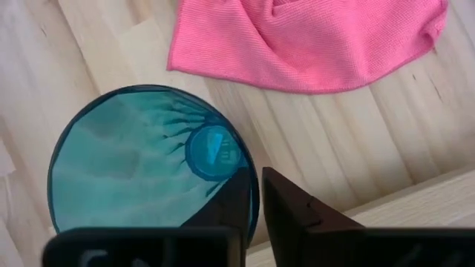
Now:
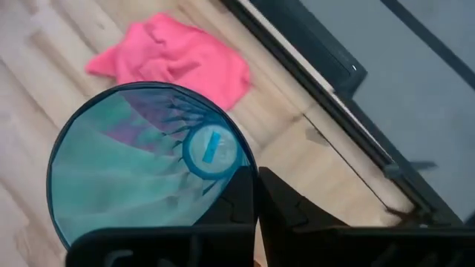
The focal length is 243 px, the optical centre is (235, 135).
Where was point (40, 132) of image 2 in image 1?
[48, 40]
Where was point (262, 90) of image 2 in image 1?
[448, 63]
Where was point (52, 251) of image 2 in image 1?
[40, 223]
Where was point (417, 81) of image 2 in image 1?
out of view
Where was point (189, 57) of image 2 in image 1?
out of view
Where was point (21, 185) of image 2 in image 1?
[12, 115]
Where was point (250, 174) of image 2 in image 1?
on the gripper
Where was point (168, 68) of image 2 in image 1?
out of view
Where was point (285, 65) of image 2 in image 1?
out of view
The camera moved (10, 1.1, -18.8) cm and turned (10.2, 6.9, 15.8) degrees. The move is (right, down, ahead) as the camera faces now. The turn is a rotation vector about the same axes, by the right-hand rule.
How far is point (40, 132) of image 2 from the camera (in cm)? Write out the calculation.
Same point in image 1: (48, 40)
Lens distortion: small
Without the rotation = (48, 40) rotated by (-10.2, -6.9, -15.8) degrees = (-10, 140)
Disparity in x = -10 - 40 = -50 px
Pixels from centre = -10 - 235 = -245 px
Depth = (focal length · move right - pixels from centre · move ahead) / disparity = (243 · 10 - (-245) · (-18.8)) / (-50) = (2430 - 4606) / (-50) = -2176 / (-50) = 43.5 cm
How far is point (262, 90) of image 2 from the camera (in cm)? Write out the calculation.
Same point in image 1: (448, 63)
Lens distortion: small
Without the rotation = (448, 63) rotated by (-10.2, -6.9, -15.8) degrees = (375, 68)
Disparity in x = 375 - 262 = 113 px
Pixels from centre = 375 - 235 = 140 px
Depth = (focal length · move right - pixels from centre · move ahead) / disparity = (243 · 10 - 140 · (-18.8)) / 113 = (2430 - (-2632)) / 113 = 5062 / 113 = 44.8 cm
